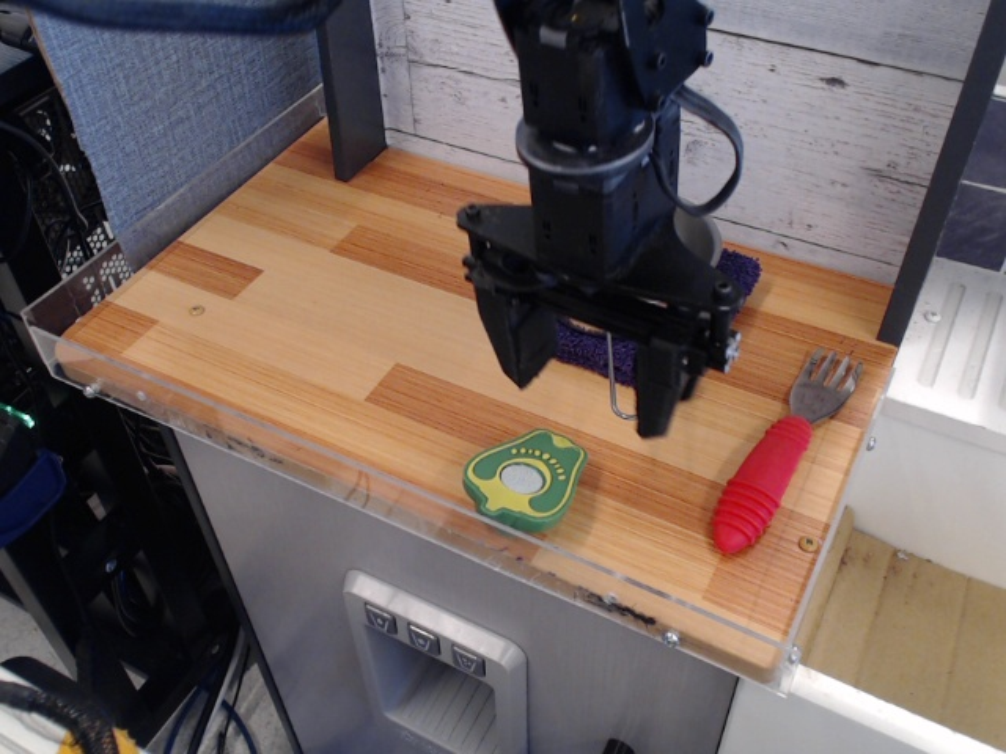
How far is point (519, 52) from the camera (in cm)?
25.8
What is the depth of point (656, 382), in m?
0.308
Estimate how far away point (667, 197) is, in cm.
30.8
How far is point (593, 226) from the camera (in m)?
0.283
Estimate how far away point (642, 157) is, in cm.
26.7
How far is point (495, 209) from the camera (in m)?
0.327
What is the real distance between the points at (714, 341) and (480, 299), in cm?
8.3
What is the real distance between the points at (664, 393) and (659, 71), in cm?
10.4
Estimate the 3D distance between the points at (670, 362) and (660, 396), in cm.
1.8
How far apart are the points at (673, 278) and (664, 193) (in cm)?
3.1
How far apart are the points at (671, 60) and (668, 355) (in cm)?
8.8
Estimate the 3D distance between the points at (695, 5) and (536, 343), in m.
0.139
